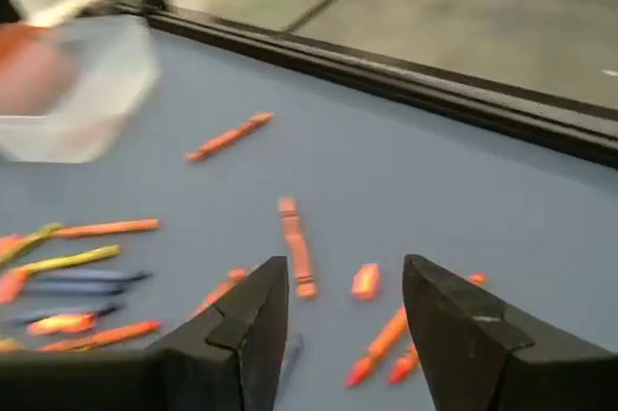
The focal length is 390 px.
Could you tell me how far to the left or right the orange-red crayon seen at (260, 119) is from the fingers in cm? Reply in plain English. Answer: 6 cm to the left, more or less.
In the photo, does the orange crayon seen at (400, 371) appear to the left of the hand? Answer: No
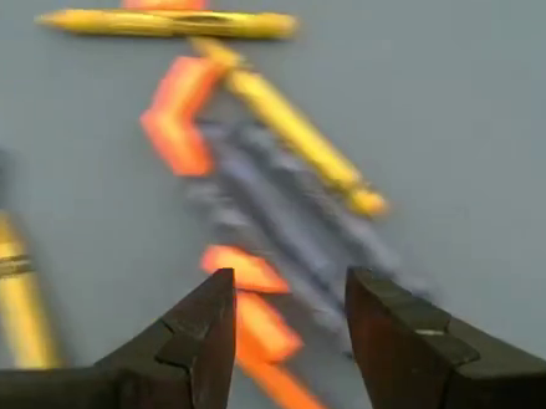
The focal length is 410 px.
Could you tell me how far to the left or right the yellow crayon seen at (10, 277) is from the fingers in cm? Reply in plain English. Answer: 9 cm to the left, more or less.
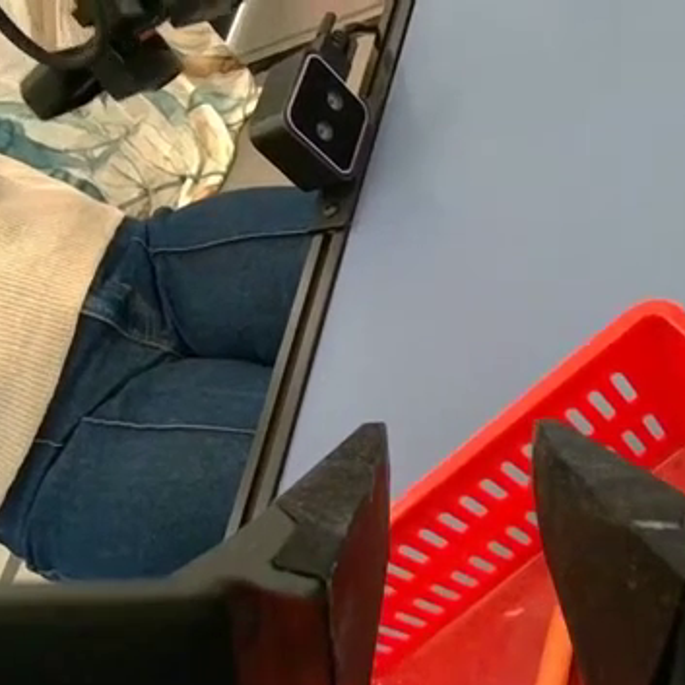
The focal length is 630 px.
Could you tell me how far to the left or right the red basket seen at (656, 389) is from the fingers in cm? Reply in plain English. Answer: 5 cm to the right, more or less.
